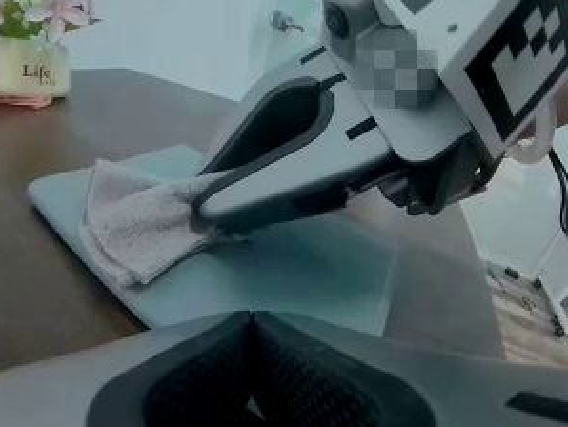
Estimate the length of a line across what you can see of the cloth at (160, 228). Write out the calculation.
Real size ≈ 8.1 cm
Edges: (83, 219), (231, 237)
Size in the image = √((231 - 83)² + (237 - 219)²) = 149 px
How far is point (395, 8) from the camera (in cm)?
8.8
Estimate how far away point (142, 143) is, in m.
0.301
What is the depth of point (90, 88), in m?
0.468
